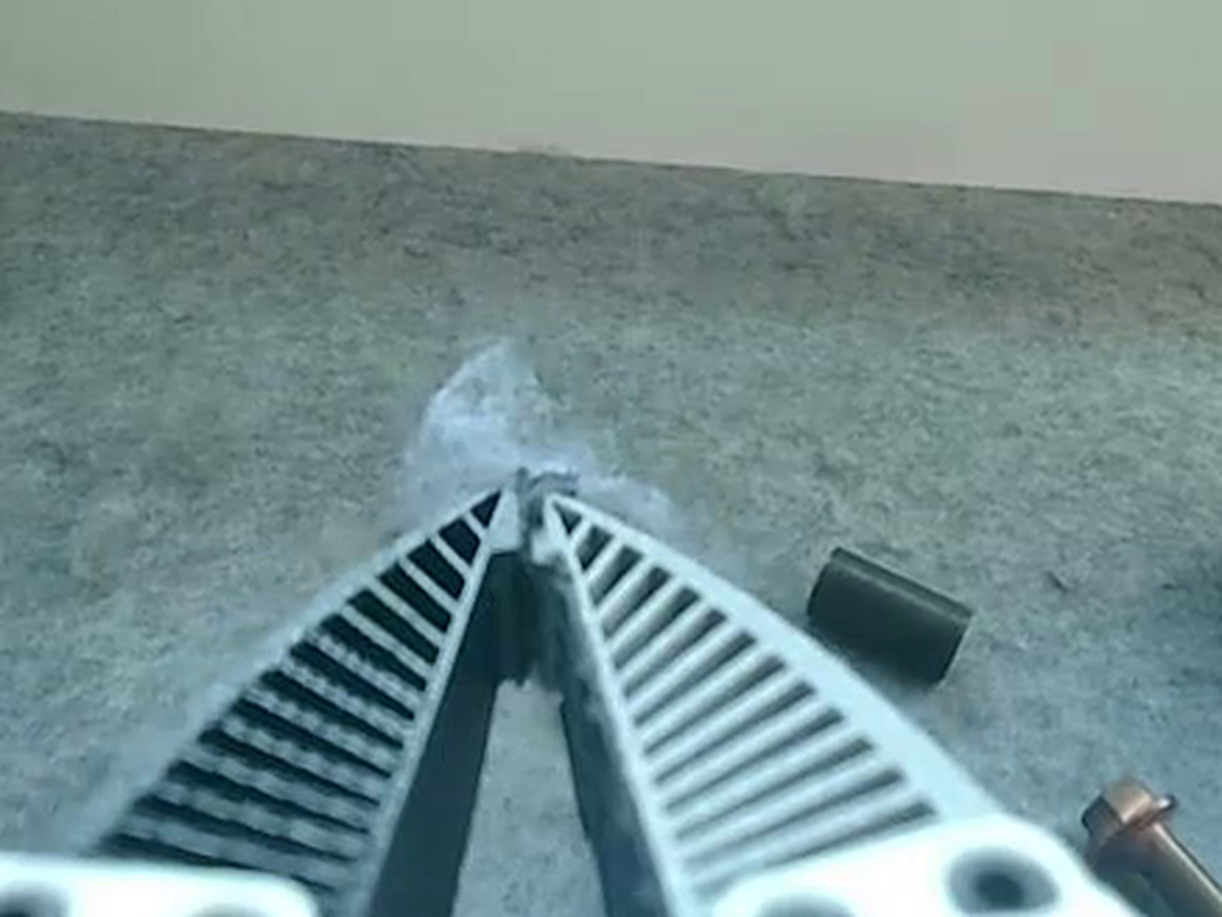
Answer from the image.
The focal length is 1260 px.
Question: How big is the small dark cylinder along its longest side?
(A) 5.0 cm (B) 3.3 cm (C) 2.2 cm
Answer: B

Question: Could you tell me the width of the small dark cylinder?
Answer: 1.9 cm

